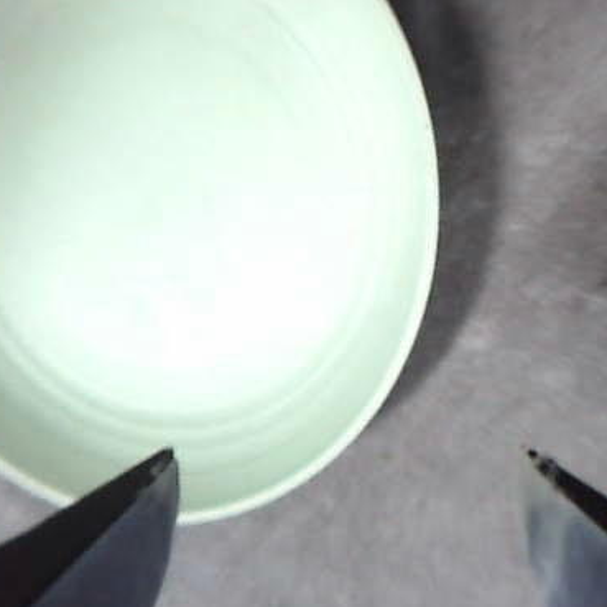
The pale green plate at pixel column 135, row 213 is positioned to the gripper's left.
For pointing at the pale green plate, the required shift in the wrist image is up.
